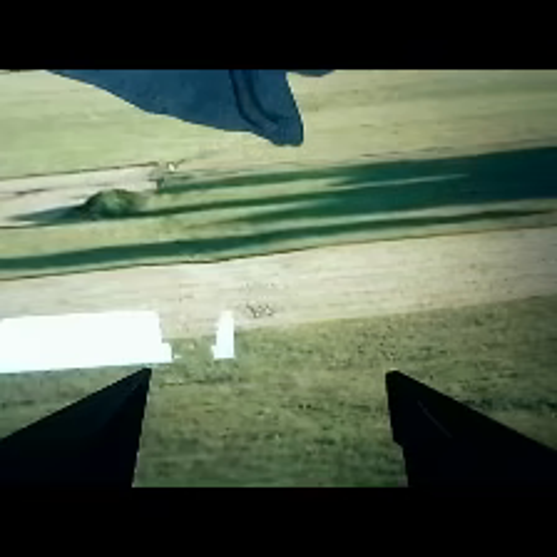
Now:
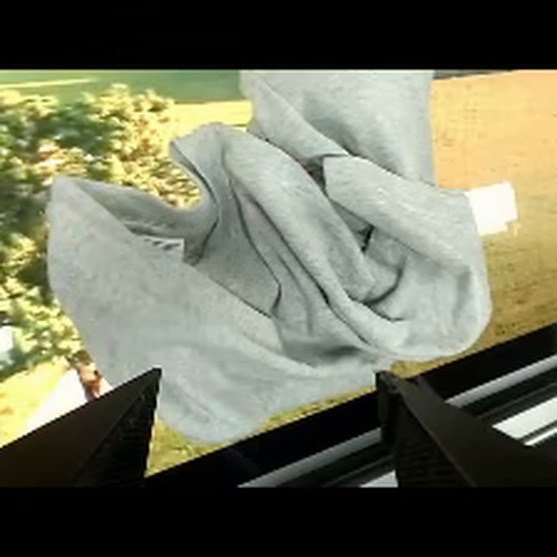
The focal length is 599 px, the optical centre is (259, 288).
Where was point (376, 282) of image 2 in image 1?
out of view
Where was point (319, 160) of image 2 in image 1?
out of view
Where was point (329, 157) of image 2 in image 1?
out of view
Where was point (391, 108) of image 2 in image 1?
out of view
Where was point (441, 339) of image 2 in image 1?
out of view
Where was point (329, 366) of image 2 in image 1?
out of view
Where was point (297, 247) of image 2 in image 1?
out of view
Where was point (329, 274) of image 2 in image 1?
out of view
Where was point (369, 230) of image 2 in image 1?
out of view
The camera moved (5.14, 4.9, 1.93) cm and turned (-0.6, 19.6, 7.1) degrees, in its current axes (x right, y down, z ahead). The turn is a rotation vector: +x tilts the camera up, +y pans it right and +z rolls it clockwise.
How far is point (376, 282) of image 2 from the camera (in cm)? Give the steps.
Same point in image 1: out of view, so can't triangulate
Estimated depth ≈ 42.0 cm
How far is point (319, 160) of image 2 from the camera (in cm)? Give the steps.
Same point in image 1: out of view, so can't triangulate
Estimated depth ≈ 40.0 cm
